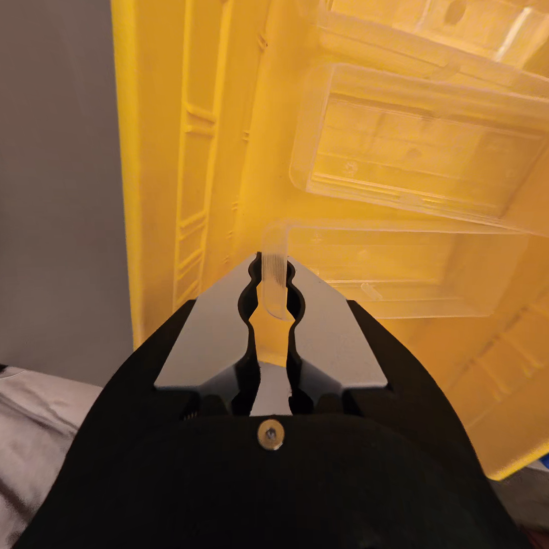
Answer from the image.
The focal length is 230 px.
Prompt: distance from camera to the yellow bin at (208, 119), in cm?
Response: about 10.0 cm

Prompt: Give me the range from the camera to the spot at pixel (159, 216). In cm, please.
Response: about 9.4 cm

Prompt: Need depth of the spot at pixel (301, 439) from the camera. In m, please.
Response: about 0.049 m

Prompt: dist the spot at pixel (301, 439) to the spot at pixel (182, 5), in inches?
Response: about 4.9 in

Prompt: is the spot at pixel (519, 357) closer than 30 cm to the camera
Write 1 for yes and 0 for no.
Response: 1

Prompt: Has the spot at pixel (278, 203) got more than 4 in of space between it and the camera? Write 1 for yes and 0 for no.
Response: 1

